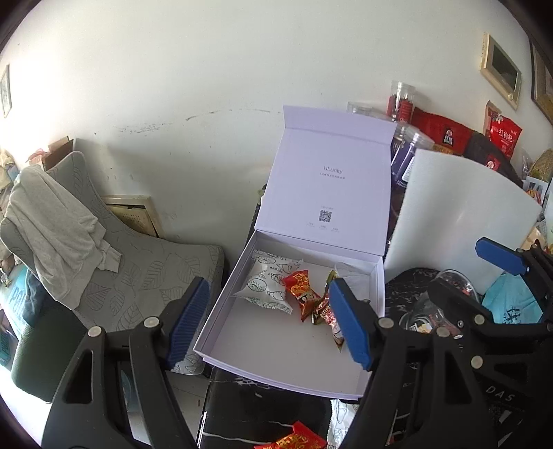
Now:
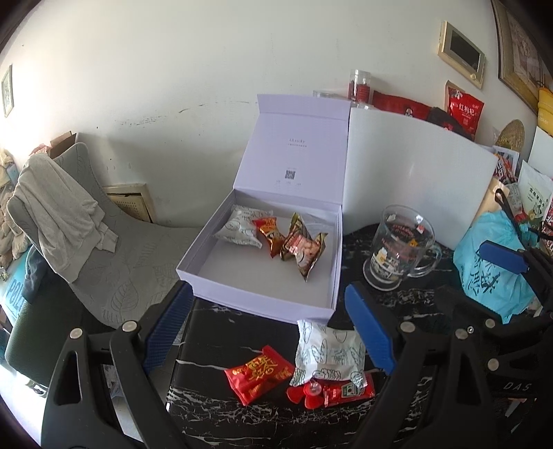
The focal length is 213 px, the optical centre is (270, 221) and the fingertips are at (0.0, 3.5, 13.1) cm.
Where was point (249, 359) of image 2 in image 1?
[279, 437]
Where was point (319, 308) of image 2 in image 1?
[355, 395]
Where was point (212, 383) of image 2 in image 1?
out of view
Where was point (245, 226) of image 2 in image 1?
[273, 288]
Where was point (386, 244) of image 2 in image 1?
[432, 320]
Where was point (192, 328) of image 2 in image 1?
[214, 400]
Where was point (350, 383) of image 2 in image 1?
out of view
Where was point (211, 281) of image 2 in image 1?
[233, 366]
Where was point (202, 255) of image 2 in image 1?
[221, 320]
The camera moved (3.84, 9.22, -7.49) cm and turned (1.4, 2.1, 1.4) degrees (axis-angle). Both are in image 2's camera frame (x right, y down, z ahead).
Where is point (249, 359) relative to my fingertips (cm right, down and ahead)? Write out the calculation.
In image 1: (279, 437)
Lens distortion: too large to triangulate
Depth by eye ≈ 23.6 cm
Right of the camera ≈ -2.8 cm
Down from the camera ≈ 18.1 cm
From the fingertips = (right, down, depth) − fingertips = (-2.8, 18.1, 23.6) − (0.0, 3.5, 13.1) = (-2.8, 14.6, 10.5) cm
Would the fingertips close on that exact spot? no
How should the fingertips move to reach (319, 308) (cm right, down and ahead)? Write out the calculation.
In image 1: (355, 395)
Lens distortion: too large to triangulate
Depth by eye ≈ 23.6 cm
Right of the camera ≈ 5.9 cm
Down from the camera ≈ 10.5 cm
From the fingertips = (right, down, depth) − fingertips = (5.9, 10.5, 23.6) − (0.0, 3.5, 13.1) = (5.9, 7.0, 10.5) cm
Would the fingertips close on that exact spot? no
